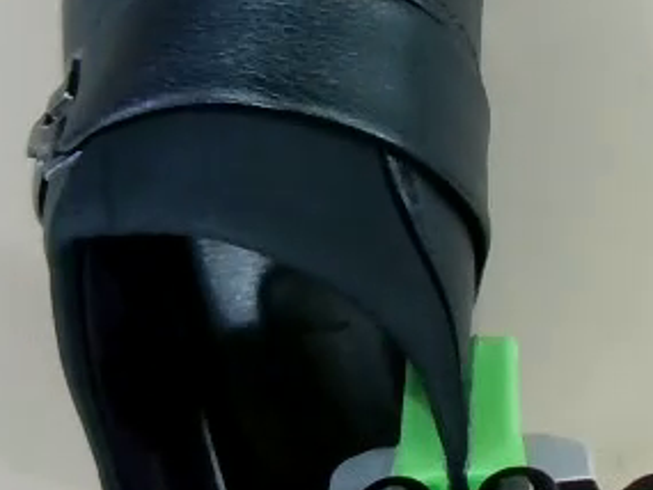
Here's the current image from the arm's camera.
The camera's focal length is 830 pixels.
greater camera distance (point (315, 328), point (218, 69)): Point (315, 328)
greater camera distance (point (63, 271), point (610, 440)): Point (610, 440)
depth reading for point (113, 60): 11.8 cm
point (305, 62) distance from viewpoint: 11.2 cm
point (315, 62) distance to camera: 11.2 cm
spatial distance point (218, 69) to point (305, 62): 1.2 cm
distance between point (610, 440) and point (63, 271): 17.6 cm
